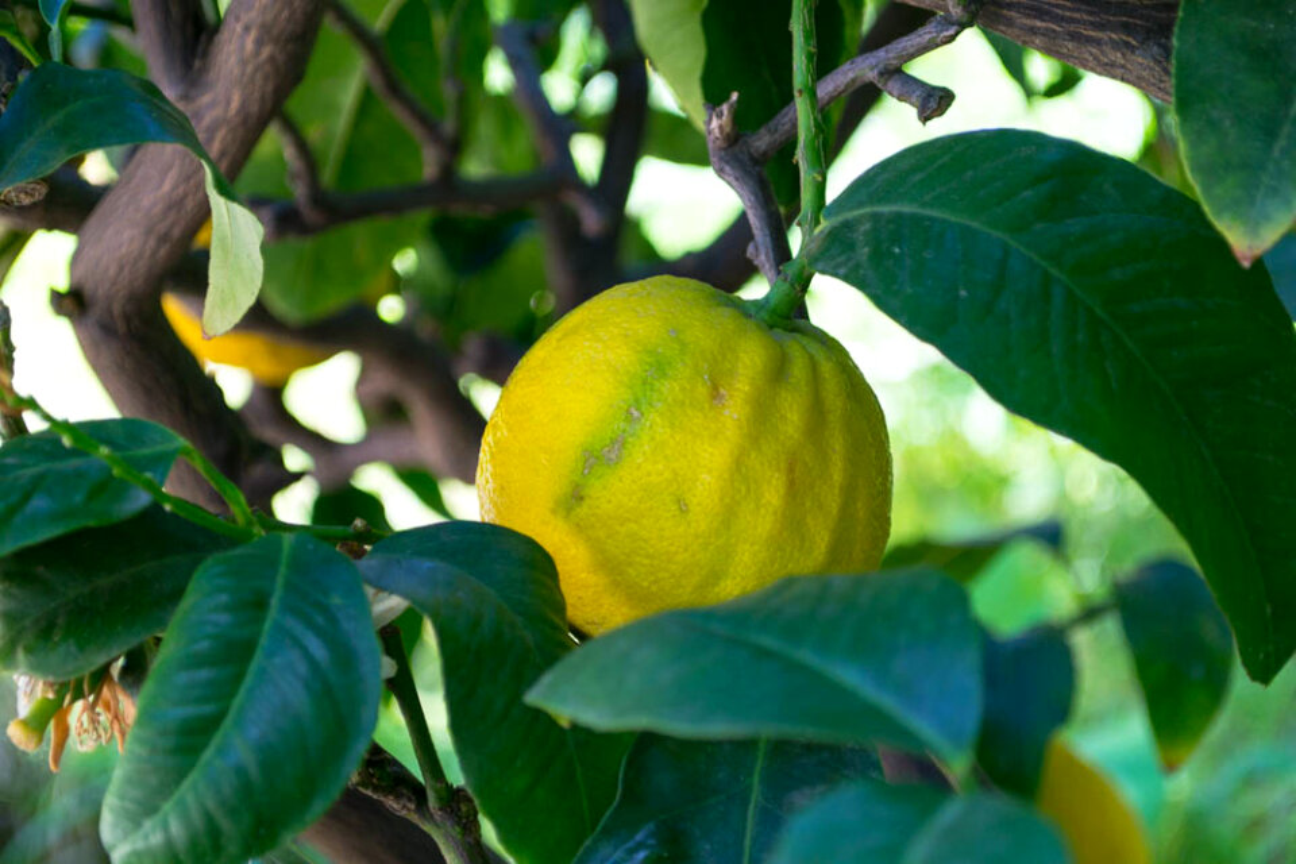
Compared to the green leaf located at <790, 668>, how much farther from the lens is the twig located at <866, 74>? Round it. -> Looks like 15 centimeters.
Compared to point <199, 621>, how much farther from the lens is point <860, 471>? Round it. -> Looks like 8 centimeters.
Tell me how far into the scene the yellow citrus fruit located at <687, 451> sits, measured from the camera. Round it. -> The depth is 41 centimeters.
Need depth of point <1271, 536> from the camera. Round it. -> Looks like 39 centimeters.
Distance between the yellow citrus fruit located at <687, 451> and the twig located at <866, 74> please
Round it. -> approx 11 centimeters
